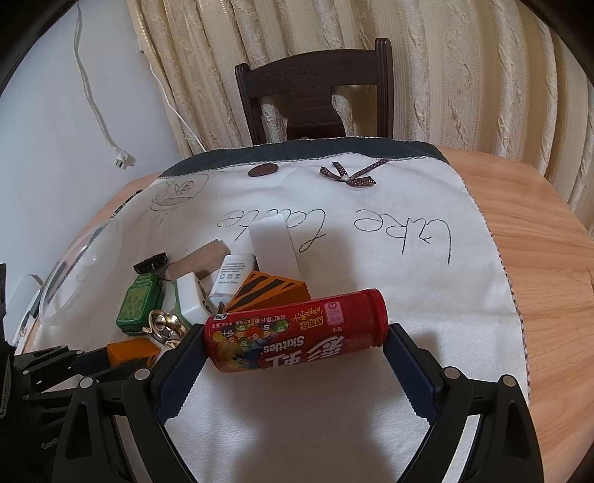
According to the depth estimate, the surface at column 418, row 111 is 37.6 cm from the camera.
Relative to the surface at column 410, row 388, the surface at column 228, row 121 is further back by 49.2 cm.
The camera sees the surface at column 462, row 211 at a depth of 19.2 cm.
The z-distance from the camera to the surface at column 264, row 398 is 11.8 cm.
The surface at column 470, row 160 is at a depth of 28.1 cm.
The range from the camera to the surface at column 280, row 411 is 11.1 cm.
